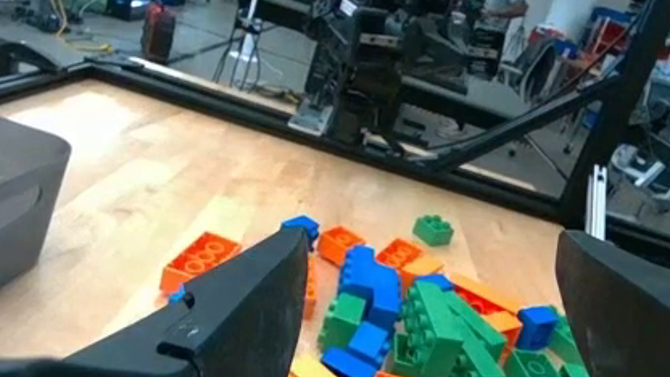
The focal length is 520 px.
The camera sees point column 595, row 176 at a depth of 73 cm.
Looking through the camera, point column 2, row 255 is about 33 cm away.
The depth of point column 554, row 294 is 55 cm.
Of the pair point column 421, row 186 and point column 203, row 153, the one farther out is point column 421, row 186.
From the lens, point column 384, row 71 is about 71 cm away.
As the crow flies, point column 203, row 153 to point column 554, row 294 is 43 cm.
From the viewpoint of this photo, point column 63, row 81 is 71 cm away.
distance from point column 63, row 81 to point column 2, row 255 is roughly 45 cm
